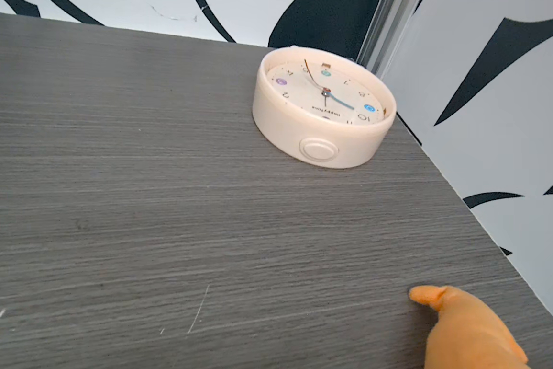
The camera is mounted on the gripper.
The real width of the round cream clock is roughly 114 millimetres.
